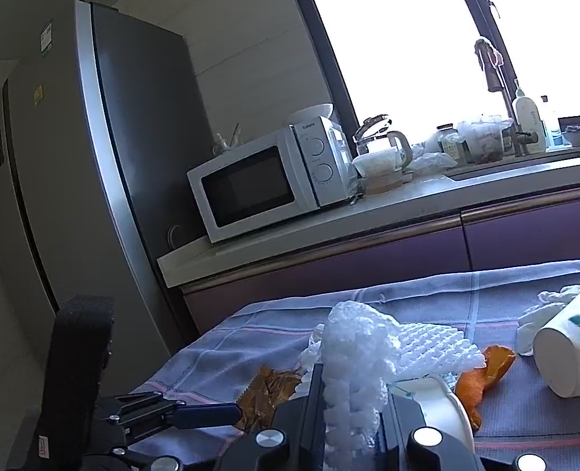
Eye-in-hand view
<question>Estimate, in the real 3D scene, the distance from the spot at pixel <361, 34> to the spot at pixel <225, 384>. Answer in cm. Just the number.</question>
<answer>137.0</answer>
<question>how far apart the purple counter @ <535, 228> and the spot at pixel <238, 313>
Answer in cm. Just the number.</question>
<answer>60.5</answer>
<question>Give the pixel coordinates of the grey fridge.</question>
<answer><118, 184></answer>
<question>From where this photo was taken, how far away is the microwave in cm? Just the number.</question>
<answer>94.8</answer>
